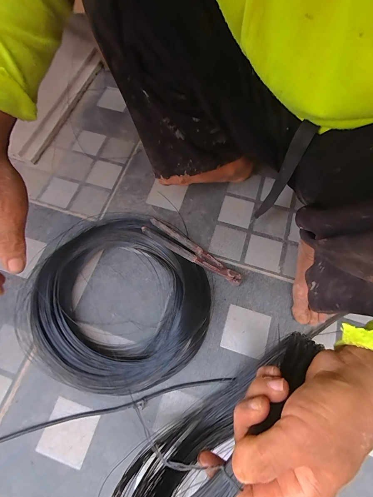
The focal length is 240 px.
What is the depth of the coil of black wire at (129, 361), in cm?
46.5
